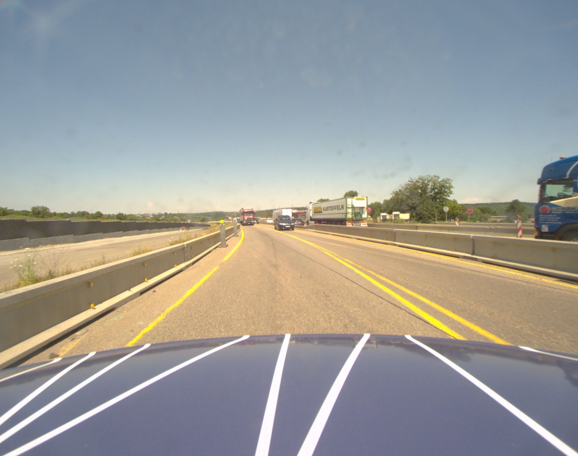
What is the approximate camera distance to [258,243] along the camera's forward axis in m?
14.9

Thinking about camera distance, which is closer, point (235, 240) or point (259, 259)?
point (259, 259)

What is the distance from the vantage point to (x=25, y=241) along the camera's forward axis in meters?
36.4

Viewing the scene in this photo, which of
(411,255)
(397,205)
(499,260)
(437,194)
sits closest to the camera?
(499,260)

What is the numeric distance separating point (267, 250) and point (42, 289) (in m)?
7.60

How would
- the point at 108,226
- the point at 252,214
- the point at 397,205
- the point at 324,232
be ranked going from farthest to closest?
the point at 397,205, the point at 108,226, the point at 252,214, the point at 324,232

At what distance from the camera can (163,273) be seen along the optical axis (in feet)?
20.2

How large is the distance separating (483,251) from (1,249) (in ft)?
173

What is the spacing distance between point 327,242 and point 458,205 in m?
71.6

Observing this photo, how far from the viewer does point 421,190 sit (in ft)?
225

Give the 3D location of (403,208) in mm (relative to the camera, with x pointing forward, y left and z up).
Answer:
(68630, -33777, 5918)

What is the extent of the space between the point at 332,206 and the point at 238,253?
62.6 feet

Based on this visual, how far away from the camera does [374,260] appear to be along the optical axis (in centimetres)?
828

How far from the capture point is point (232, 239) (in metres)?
18.2

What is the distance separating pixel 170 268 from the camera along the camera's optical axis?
21.5 ft

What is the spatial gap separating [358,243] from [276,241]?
5321 mm

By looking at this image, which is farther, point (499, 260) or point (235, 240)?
point (235, 240)

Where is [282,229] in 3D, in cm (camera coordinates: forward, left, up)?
(2916, 79, -16)

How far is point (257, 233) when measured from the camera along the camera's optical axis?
24057mm

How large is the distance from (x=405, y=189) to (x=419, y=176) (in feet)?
24.2

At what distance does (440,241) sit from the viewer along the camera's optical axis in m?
8.45

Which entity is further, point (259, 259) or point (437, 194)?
point (437, 194)

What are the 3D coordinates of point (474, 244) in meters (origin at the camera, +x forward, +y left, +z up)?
(7.12, -5.63, -0.50)
